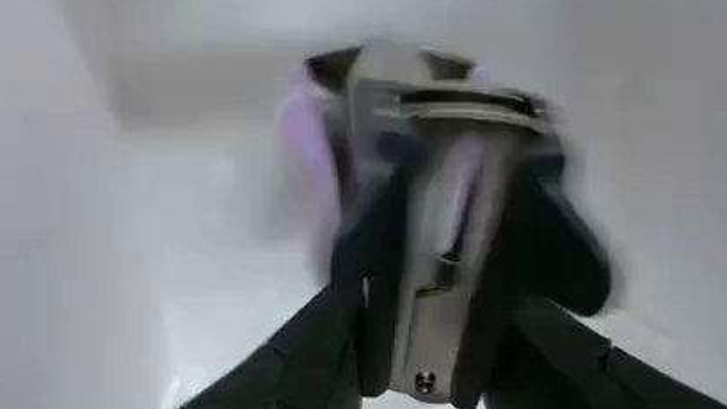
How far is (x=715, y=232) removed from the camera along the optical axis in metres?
0.15

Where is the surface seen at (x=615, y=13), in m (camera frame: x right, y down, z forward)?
(0.063, -0.048, 0.144)

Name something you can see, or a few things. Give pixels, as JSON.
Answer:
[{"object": "stapler remover", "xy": [416, 112]}]

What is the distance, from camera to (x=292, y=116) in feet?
0.46

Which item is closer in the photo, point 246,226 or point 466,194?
point 466,194

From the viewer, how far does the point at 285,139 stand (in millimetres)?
143

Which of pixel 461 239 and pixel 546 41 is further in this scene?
pixel 546 41

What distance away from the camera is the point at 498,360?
0.08 metres

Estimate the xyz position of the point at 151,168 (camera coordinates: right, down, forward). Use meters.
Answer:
(-0.051, -0.009, 0.140)

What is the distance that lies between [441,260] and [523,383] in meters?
0.02

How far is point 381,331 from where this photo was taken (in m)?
0.08

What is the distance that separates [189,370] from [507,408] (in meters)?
0.10

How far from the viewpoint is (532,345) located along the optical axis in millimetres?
74

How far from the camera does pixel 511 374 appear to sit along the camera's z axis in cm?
8.0

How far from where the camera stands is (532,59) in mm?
147

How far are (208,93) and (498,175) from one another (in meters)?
0.09

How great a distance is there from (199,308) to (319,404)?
96mm
